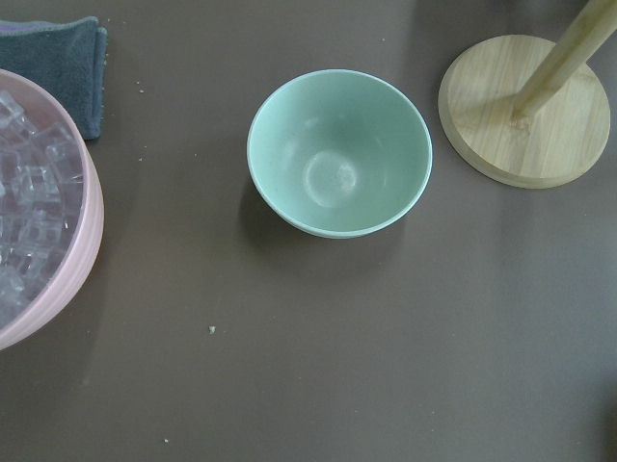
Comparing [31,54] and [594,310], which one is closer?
[594,310]

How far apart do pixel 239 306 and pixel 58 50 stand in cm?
28.4

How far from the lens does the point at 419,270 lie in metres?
0.356

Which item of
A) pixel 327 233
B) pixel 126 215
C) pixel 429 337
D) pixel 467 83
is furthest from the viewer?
pixel 467 83

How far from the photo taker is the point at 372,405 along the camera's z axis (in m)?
0.325

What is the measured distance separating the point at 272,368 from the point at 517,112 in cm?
29.5

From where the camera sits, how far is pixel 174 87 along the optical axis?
402mm

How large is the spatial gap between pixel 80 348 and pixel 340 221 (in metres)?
0.217

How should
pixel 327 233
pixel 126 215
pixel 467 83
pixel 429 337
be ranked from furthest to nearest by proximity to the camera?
1. pixel 467 83
2. pixel 126 215
3. pixel 429 337
4. pixel 327 233

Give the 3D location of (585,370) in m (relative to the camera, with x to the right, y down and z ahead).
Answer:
(0.208, 0.106, 0.335)

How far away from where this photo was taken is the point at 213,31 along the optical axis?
1.380ft

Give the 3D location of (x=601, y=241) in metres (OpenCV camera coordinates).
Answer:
(0.240, 0.010, 0.366)

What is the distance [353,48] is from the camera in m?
0.417

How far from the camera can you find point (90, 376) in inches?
12.89

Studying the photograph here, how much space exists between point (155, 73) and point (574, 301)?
1.329 feet

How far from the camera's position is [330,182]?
365 millimetres

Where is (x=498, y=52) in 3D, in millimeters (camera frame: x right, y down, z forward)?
(172, -162, 405)

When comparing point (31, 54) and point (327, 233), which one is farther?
point (31, 54)

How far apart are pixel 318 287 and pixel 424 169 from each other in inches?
4.73

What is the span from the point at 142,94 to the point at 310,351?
268 mm

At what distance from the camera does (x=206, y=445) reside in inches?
12.42

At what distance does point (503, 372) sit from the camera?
0.334 m
